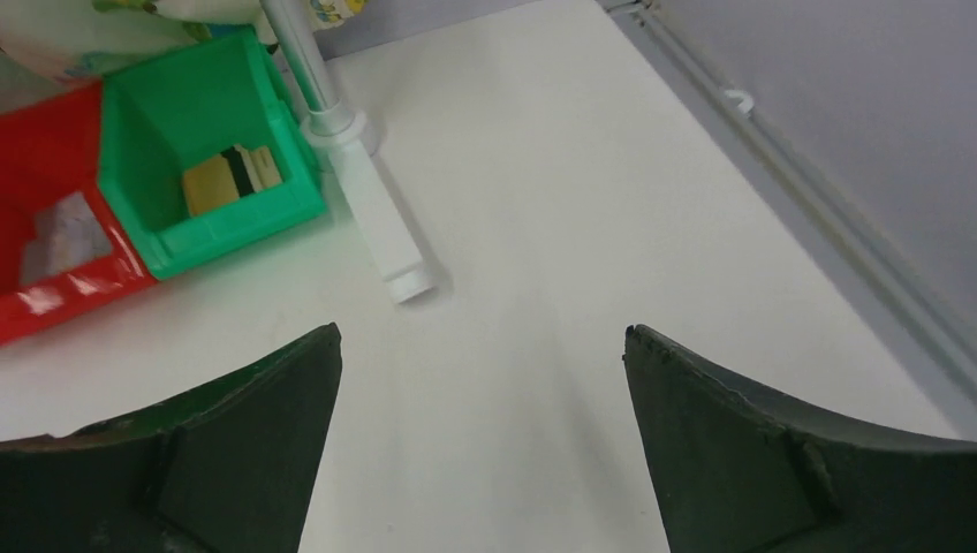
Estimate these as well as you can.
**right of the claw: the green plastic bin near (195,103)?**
No

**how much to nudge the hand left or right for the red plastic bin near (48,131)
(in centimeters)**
33.3 cm to the left

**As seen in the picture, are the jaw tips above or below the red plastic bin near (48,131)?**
Below

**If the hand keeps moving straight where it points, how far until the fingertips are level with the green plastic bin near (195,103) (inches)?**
11.1 in

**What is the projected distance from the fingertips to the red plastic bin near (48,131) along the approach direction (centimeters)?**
24.4 cm

